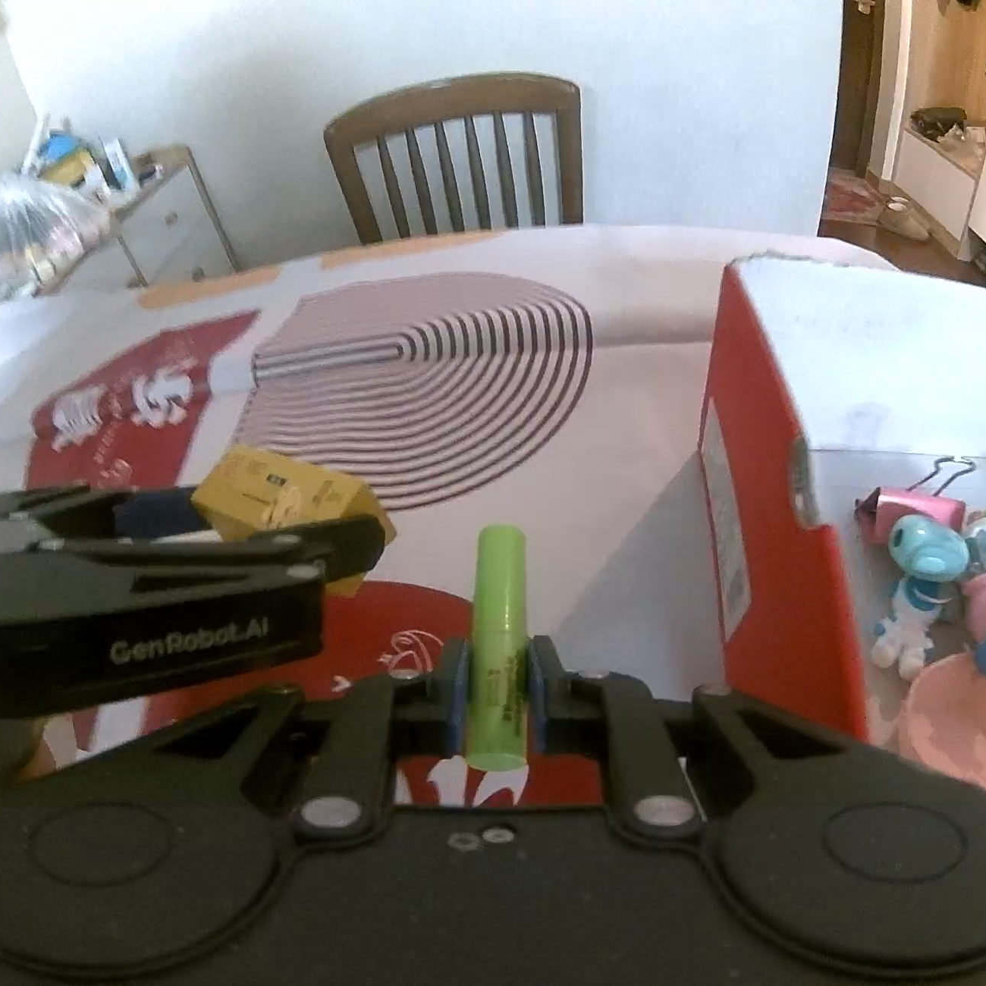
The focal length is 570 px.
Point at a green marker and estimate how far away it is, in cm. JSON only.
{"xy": [501, 638], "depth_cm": 13.1}
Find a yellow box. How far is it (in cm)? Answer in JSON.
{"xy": [252, 491], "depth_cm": 18.0}
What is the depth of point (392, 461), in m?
0.290
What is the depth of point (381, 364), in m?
0.327
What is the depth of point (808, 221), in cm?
96.4
